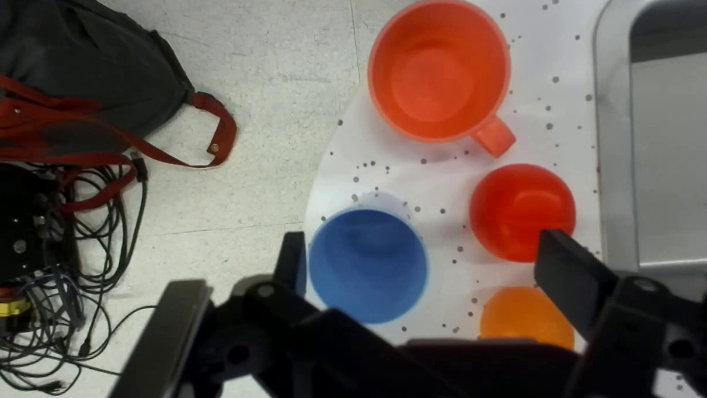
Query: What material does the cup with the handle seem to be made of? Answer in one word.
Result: Plastic
Query: Estimate, in the real 3D scene, the distance from the spot at <523, 212> to the orange-red handled cup at <439, 71>. In centimetres, please. A rough figure will do.
Result: 8
Query: How far is the spot at <525, 316> from where the picture was taken? In centimetres, please. A rough figure will do.
Result: 20
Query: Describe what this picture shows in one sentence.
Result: A black gripper hovers over a white spotted surface holding colourful round items and a grey tray, with a dark bag and tangled cables on the floor nearby.
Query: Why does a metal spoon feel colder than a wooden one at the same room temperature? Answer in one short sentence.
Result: Metal conducts heat away from your hand faster than wood does.
Query: For my depth test, please say which of the spot at <82, 370> and the spot at <523, 212> is the farther object.
Result: spot at <82, 370>
Query: I'm trying to tell which is farther from the camera, the spot at <94, 156> or the orange-red handled cup at <439, 71>.
Result: spot at <94, 156>
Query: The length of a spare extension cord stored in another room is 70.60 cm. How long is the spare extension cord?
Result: 70.60 cm
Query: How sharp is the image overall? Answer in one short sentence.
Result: The image is a little soft and grainy, but the main objects are easy to make out.
